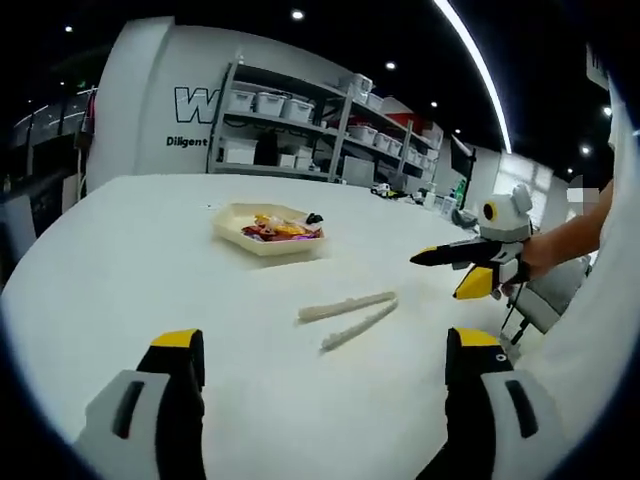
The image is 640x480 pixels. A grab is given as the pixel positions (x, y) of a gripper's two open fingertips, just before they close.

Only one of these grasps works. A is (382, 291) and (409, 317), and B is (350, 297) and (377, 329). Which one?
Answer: B

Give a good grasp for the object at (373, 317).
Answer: [[351, 296], [377, 332]]

